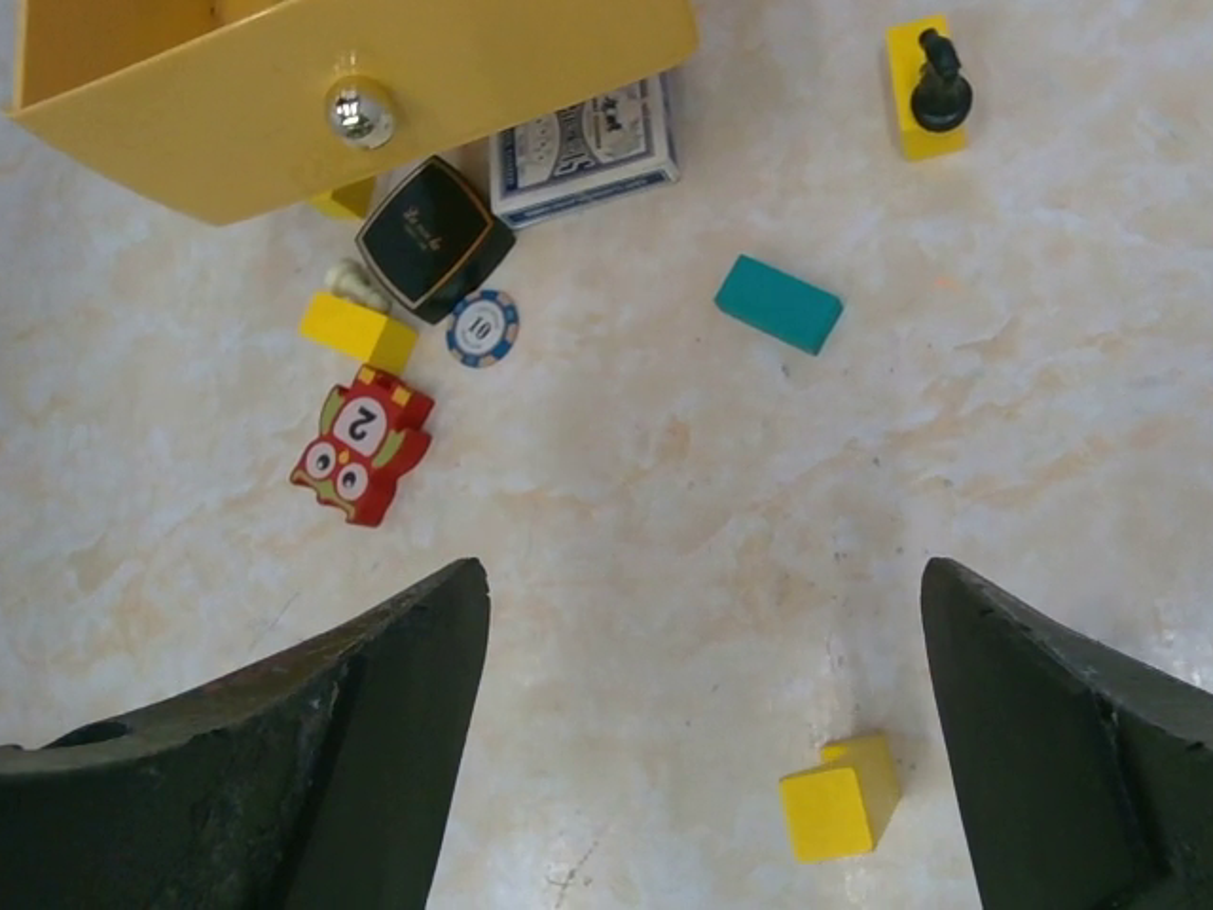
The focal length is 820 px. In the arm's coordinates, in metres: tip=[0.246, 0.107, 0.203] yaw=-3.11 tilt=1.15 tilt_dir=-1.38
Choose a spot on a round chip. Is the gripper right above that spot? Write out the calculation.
Round chip: at (482, 323)
Spot straight below the gripper: (864, 628)
Error right in the image ≈ -0.180 m
Error up in the image ≈ 0.148 m
Image right, in the arm's axes = (cos(yaw), sin(yaw)) = (cos(-3.11), sin(-3.11)) = (-1.000, -0.032)
Image up, in the arm's axes = (-sin(yaw), cos(yaw)) = (0.032, -1.000)
Move = error right × image right + error up × image up = -0.180 × (-1.000, -0.032) + 0.148 × (0.032, -1.000) = (0.185, -0.142) m
Target = tip + move = (0.246, 0.107) + (0.185, -0.142) = (0.431, -0.035) m
Length of the move = √(0.185² + (-0.142)²) = 0.233 m
Lined up (within 0.02 m)? 0.233 ≥ 0.02, so no
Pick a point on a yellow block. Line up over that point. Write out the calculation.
Yellow block: at (840, 797)
Spot straight below the gripper: (864, 628)
Error right in the image ≈ 0.002 m
Error up in the image ≈ -0.053 m
Image right, in the arm's axes = (cos(yaw), sin(yaw)) = (cos(-3.11), sin(-3.11)) = (-1.000, -0.032)
Image up, in the arm's axes = (-sin(yaw), cos(yaw)) = (0.032, -1.000)
Move = error right × image right + error up × image up = 0.002 × (-1.000, -0.032) + (-0.053) × (0.032, -1.000) = (-0.004, 0.053) m
Target = tip + move = (0.246, 0.107) + (-0.004, 0.053) = (0.242, 0.160) m
Length of the move = √((-0.004)² + 0.053²) = 0.053 m
Lined up before moving (within 0.02 m)? 0.053 ≥ 0.02, so no
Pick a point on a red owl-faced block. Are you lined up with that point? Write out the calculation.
Red owl-faced block: at (372, 444)
Spot straight below the gripper: (864, 628)
Error right in the image ≈ -0.227 m
Error up in the image ≈ 0.086 m
Image right, in the arm's axes = (cos(yaw), sin(yaw)) = (cos(-3.11), sin(-3.11)) = (-1.000, -0.032)
Image up, in the arm's axes = (-sin(yaw), cos(yaw)) = (0.032, -1.000)
Move = error right × image right + error up × image up = -0.227 × (-1.000, -0.032) + 0.086 × (0.032, -1.000) = (0.230, -0.079) m
Target = tip + move = (0.246, 0.107) + (0.230, -0.079) = (0.476, 0.028) m
Length of the move = √(0.230² + (-0.079)²) = 0.243 m
Lined up (within 0.02 m)? 0.243 ≥ 0.02, so no
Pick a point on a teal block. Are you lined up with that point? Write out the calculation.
Teal block: at (762, 294)
Spot straight below the gripper: (864, 628)
Error right in the image ≈ -0.036 m
Error up in the image ≈ 0.139 m
Image right, in the arm's axes = (cos(yaw), sin(yaw)) = (cos(-3.11), sin(-3.11)) = (-1.000, -0.032)
Image up, in the arm's axes = (-sin(yaw), cos(yaw)) = (0.032, -1.000)
Move = error right × image right + error up × image up = -0.036 × (-1.000, -0.032) + 0.139 × (0.032, -1.000) = (0.040, -0.138) m
Target = tip + move = (0.246, 0.107) + (0.040, -0.138) = (0.286, -0.031) m
Length of the move = √(0.040² + (-0.138)²) = 0.144 m
Lined up (within 0.02 m)? 0.144 ≥ 0.02, so no
